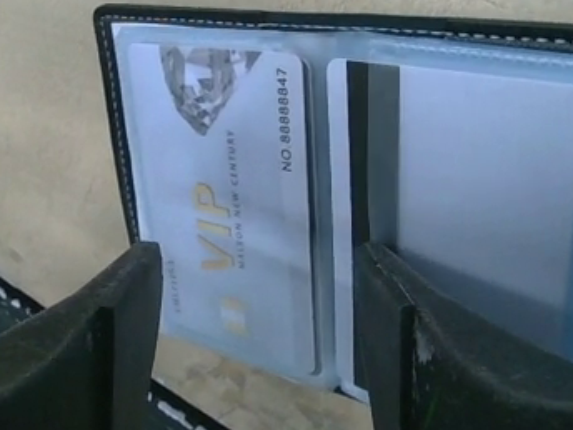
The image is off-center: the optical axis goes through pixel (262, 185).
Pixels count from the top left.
Describe the white VIP credit card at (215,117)'s position with the gripper's fingertips as the reference point: three values x, y, z in inches, camera axes x right, y down, z forward. (-0.4, -1.3, 0.5)
